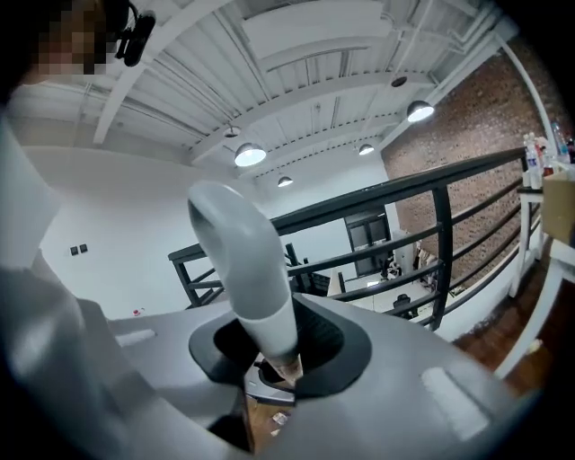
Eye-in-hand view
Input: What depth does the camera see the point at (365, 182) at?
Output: approximately 4927 mm
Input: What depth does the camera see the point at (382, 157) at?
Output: approximately 4741 mm
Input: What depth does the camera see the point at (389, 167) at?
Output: approximately 4476 mm
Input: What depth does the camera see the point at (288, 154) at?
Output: approximately 3800 mm
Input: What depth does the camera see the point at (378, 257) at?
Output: approximately 5249 mm
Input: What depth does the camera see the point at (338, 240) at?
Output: approximately 5481 mm
